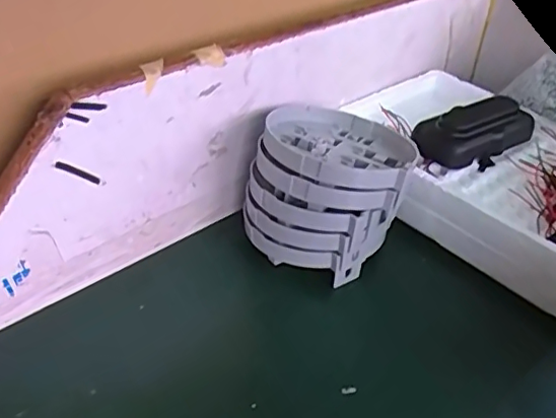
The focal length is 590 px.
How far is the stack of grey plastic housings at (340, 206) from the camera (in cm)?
42.7
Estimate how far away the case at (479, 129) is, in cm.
47.3
